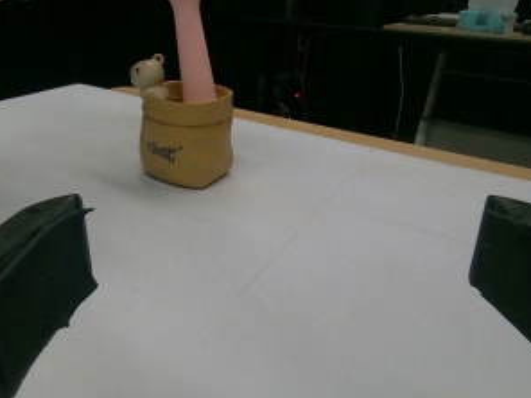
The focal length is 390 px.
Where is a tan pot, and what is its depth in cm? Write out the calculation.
Location: (185, 135)
Edges: (140, 134), (230, 134)
Span in the image = 230 - 140 = 90 px
Actual span ≈ 7.7 cm
Depth = focal length * actual span / span in the image = 390 * 7.7 / 90 = 33.4 cm
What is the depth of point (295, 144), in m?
0.45
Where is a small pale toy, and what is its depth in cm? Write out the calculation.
Location: (147, 76)
Edges: (146, 59), (150, 96)
Span in the image = sqrt((150 - 146)^2 + (96 - 59)^2) = 37 px
Actual span ≈ 3.0 cm
Depth = focal length * actual span / span in the image = 390 * 3.0 / 37 = 31.6 cm
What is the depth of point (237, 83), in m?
1.79
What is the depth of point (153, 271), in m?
0.24
